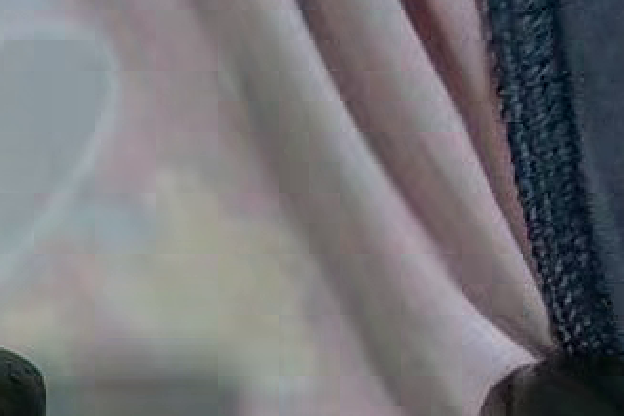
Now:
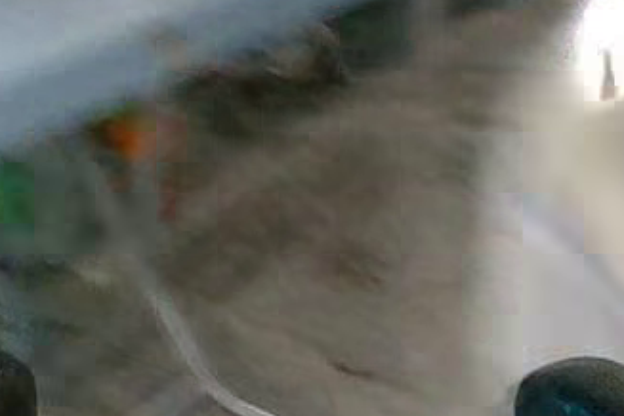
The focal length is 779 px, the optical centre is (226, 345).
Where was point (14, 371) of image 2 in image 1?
on the gripper
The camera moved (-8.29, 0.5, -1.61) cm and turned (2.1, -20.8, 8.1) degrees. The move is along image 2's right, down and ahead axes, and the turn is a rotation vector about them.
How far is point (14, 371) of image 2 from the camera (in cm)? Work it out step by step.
In image 1: it moves with the camera, so can't triangulate
Estimated depth ≈ 9.7 cm
